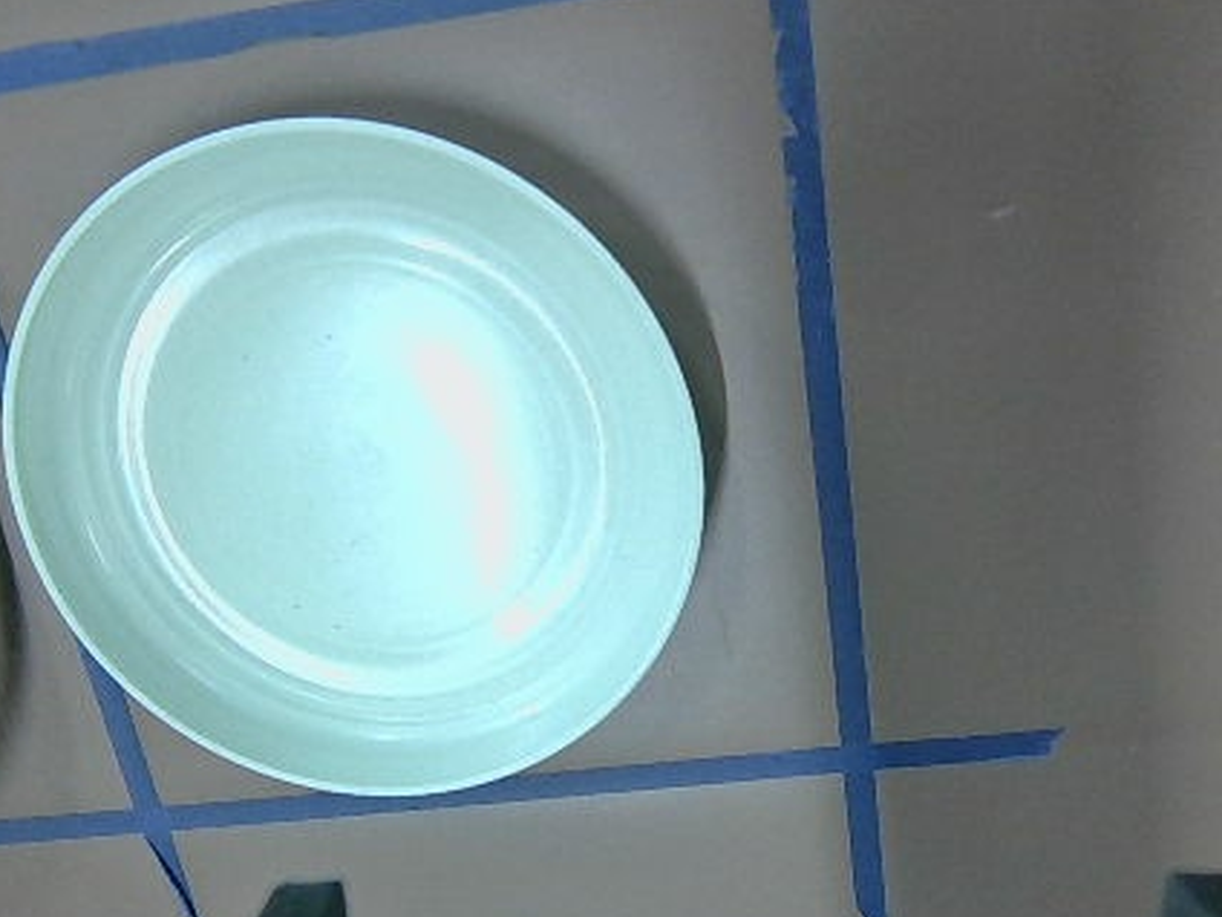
**Question:** Does the pale mint plate near (353, 454) fit in 20 in of space side to side? (Y/N)
**Answer:** Y

